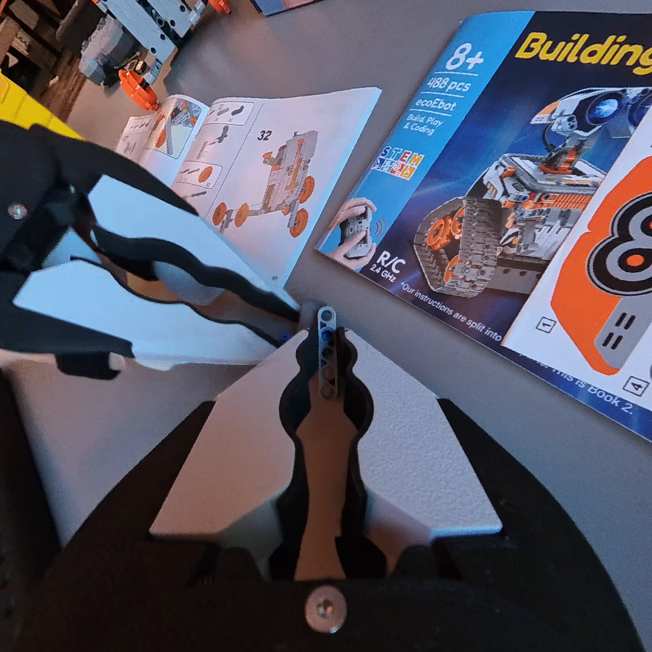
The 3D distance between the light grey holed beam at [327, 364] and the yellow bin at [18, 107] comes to 20.4 in.
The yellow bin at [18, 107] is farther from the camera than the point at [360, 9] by 7.5 in.
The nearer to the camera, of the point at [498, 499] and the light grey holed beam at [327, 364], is the point at [498, 499].
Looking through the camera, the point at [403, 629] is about 1.7 in away.
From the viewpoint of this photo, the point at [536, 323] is 4.6 in away.
